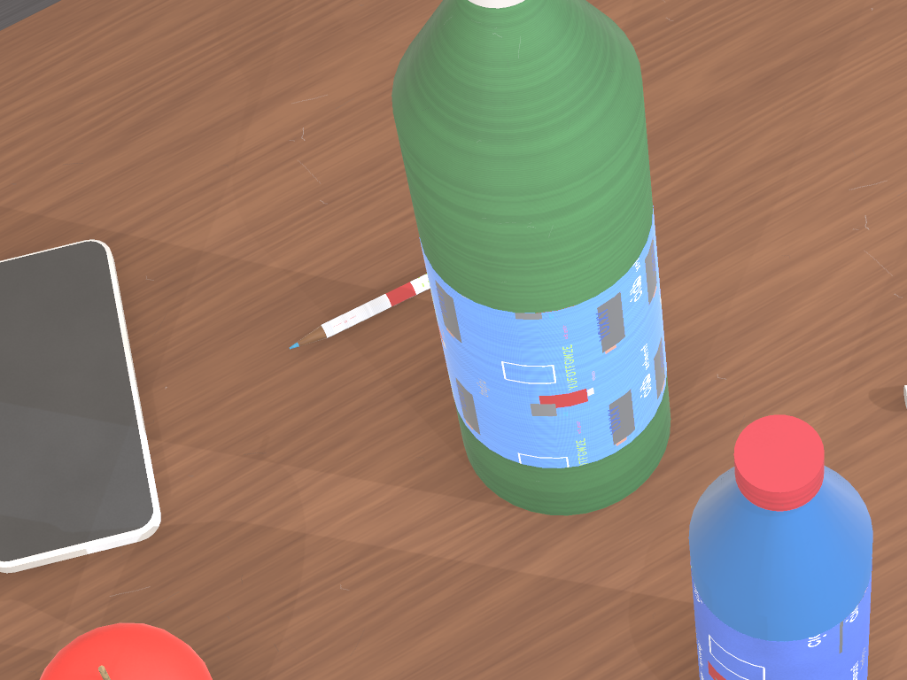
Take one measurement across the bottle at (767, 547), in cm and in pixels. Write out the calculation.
Physical span ≈ 6.3 cm
Opposite edges: (689, 547), (872, 547)
Span in the image = 872 − 689 = 183 px
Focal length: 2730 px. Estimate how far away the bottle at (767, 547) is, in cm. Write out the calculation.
Distance = focal length × physical span ÷ span in the image = 2730 × 6.3 ÷ 183 = 94.0 cm
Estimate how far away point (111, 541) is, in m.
1.136
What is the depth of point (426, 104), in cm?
93.2
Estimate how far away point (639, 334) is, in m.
1.042
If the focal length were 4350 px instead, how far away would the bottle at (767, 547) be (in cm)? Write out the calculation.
Distance = focal length × physical span ÷ span in the image = 4350 × 6.3 ÷ 183 = 149.8 cm
